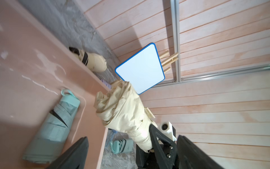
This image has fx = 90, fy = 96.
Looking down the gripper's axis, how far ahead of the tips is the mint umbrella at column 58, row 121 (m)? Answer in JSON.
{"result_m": 0.11}
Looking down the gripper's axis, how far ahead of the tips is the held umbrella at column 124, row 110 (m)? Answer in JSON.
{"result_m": 0.06}
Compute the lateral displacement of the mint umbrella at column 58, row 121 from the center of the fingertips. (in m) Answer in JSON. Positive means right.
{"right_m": -0.19}
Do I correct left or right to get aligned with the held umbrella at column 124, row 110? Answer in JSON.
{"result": "left"}
